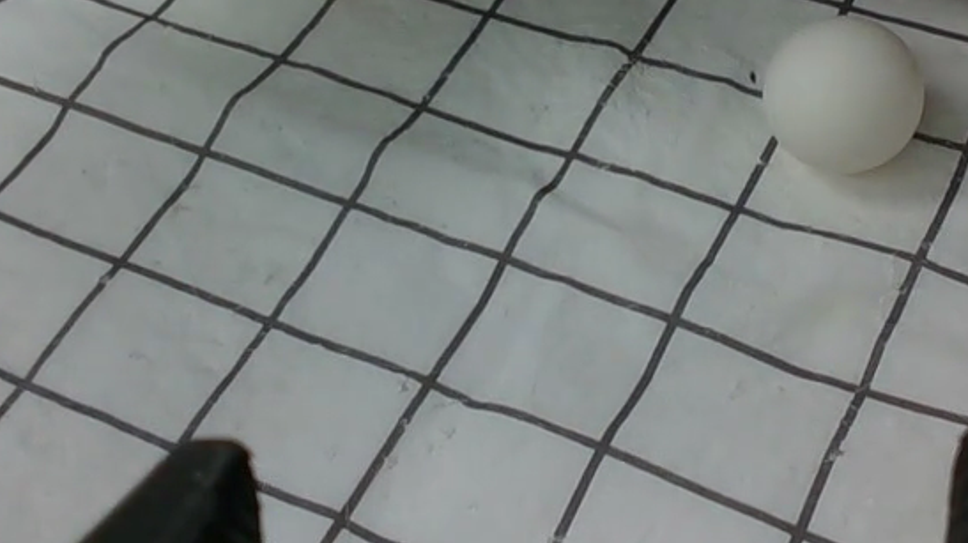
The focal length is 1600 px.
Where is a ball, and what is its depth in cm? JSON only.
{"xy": [845, 92], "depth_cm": 39.3}
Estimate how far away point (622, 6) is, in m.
0.466
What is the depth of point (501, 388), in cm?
38.4
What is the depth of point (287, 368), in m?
0.397
